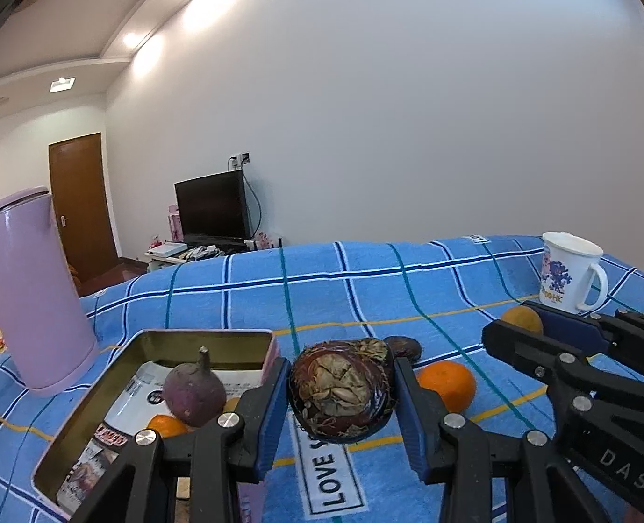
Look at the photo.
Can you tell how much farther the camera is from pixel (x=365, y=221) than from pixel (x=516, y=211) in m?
Approximately 0.42 metres.

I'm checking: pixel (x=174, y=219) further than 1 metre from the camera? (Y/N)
Y

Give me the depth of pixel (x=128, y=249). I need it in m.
Depth: 3.35 metres.

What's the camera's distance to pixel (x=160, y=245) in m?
2.28 metres or so.

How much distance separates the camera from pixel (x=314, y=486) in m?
I'd estimate 0.14 metres.

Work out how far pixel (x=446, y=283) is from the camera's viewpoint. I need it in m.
Pixel (x=446, y=283) sits about 0.36 metres away.

